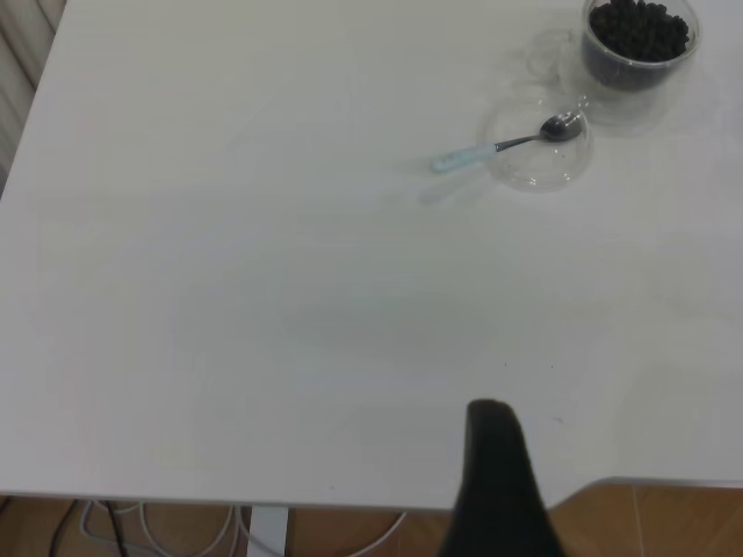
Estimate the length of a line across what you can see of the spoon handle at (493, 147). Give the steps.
Physical size ~ 8.8 cm
Edge pixels: (431, 168), (534, 135)
Apparent size = sqrt((534 - 431)**2 + (168 - 135)**2) = 108 px
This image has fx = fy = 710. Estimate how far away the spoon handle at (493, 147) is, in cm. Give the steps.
Depth = focal length * physical size / apparent size = 710 * 8.8 / 108 = 57.9 cm
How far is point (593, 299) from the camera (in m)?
0.505
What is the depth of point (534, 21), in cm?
62.0
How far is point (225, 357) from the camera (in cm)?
48.3
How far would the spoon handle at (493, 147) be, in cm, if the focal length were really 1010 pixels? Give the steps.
Depth = focal length * physical size / apparent size = 1010 * 8.8 / 108 = 82.3 cm
